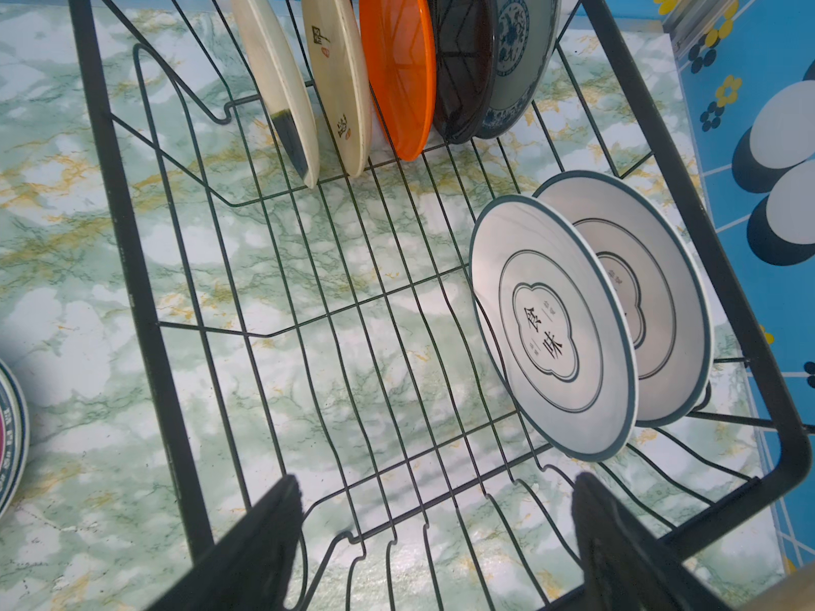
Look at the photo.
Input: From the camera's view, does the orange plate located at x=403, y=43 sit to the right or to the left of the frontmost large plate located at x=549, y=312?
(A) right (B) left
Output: B
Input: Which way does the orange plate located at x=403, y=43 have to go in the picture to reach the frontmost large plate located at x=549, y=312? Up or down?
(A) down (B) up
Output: A
